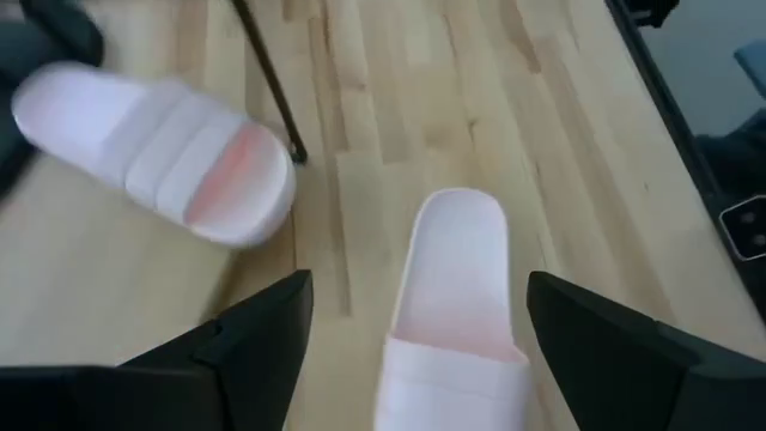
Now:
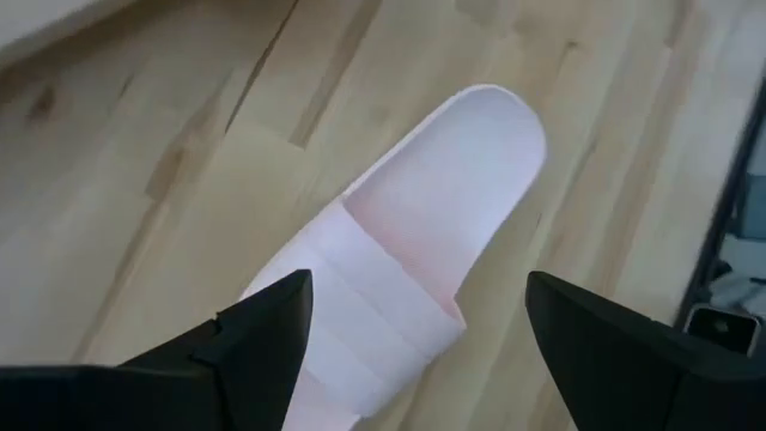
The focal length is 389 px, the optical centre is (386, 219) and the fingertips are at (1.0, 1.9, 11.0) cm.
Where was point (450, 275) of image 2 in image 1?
[497, 333]
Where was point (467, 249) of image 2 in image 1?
[496, 305]
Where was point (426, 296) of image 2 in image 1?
[486, 360]
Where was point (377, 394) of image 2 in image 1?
out of view
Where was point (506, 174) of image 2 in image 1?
[486, 237]
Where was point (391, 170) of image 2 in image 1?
[412, 288]
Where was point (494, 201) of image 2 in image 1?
[491, 259]
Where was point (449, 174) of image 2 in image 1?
[450, 264]
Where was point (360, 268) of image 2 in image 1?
[431, 369]
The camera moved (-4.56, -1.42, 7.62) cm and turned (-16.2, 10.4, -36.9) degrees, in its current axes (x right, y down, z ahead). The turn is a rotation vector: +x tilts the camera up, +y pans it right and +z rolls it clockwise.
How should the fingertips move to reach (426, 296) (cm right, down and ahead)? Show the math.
Match in image 1: (486, 360)
Lens distortion: small
Corrected for the turn = (486, 360) rotated by (16.2, -10.4, 36.9) degrees = (350, 257)
Shift in x = 350 - 426 = -76 px
Pixels from centre = 350 - 386 = -36 px
Depth = (focal length * move right - pixels from centre * move ahead) / shift = (389 * (-4.56) - (-36) * 7.62) / (-76) = (-1773.84 - (-274.32)) / (-76) = -1499.52 / (-76) = 19.7 cm
Right of the camera = (x - centre x) * depth / focal length = (426 - 386) * 19.7 / 389 = 2.0 cm
Down from the camera = (y - centre y) * depth / focal length = (296 - 219) * 19.7 / 389 = 3.9 cm
Offset = (right, down, depth) - fingertips = (2.0, 3.9, 19.7) - (1.0, 1.9, 11.0) = (1.0, 2.0, 8.7) cm
If I closed now, would that point be between the fingertips? no
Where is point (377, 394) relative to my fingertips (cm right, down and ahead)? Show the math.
Match in image 1: out of view, so can't triangulate
Estimated depth: about 19.5 cm
Right of the camera = (x - centre x) * depth / focal length = (377 - 386) * 19.5 / 389 = -0.5 cm
Down from the camera = (y - centre y) * depth / focal length = (394 - 219) * 19.5 / 389 = 8.8 cm
Offset = (right, down, depth) - fingertips = (-0.5, 8.8, 19.5) - (1.0, 1.9, 11.0) = (-1.5, 6.9, 8.5) cm
If I closed now, would that point be between the fingertips? no
